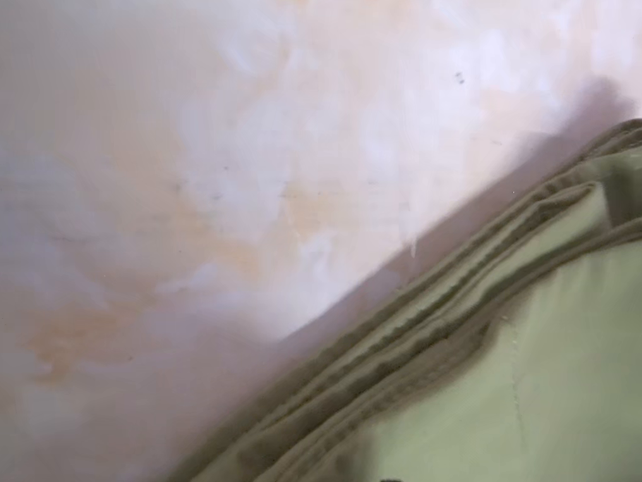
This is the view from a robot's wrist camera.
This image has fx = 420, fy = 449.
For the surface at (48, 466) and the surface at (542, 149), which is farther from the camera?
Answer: the surface at (542, 149)
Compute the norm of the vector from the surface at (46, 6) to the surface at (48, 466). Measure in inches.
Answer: 3.1 inches
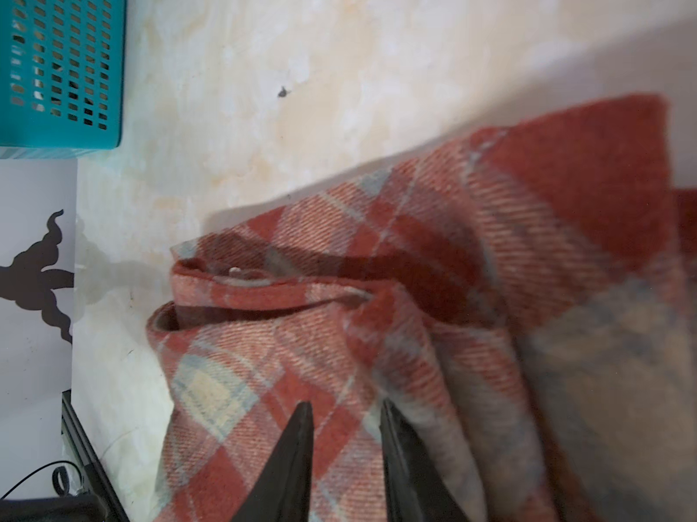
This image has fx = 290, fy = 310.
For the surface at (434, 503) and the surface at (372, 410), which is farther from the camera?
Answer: the surface at (372, 410)
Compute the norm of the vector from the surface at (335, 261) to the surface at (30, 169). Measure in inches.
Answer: 26.9 inches
